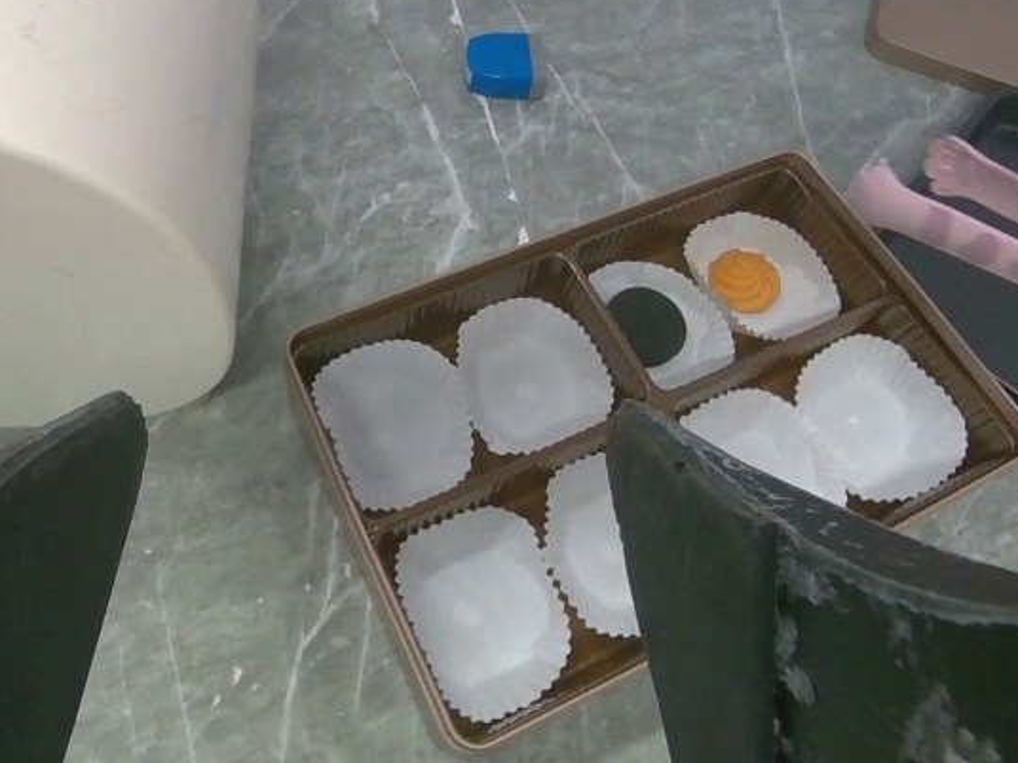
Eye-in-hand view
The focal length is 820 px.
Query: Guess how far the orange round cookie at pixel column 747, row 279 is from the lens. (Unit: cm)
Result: About 47.3 cm from the camera.
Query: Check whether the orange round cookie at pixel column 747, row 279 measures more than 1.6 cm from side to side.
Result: yes
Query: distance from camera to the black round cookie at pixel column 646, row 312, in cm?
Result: Maybe 46.0 cm.
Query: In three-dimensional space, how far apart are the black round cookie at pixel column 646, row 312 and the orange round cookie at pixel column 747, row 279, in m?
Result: 0.066 m
